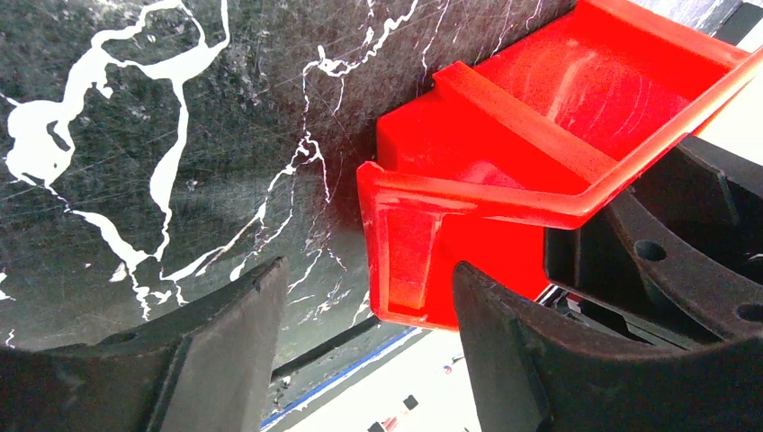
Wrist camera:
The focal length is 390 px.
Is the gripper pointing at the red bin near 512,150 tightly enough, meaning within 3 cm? No.
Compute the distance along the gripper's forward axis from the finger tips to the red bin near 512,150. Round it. 2 cm.
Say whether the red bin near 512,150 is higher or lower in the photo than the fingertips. Higher.
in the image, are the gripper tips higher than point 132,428 Yes.
